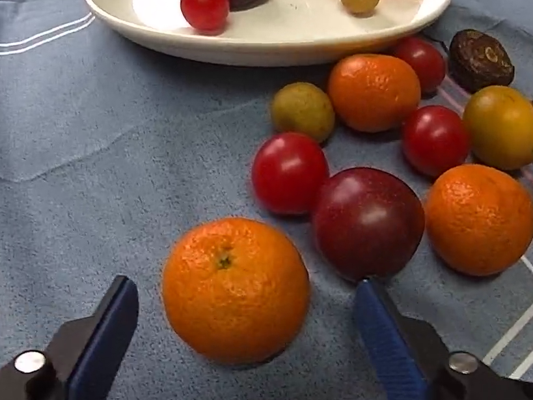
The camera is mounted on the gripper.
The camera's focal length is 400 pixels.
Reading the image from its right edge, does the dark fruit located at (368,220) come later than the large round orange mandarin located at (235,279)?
no
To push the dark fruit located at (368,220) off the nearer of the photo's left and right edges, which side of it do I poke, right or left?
left
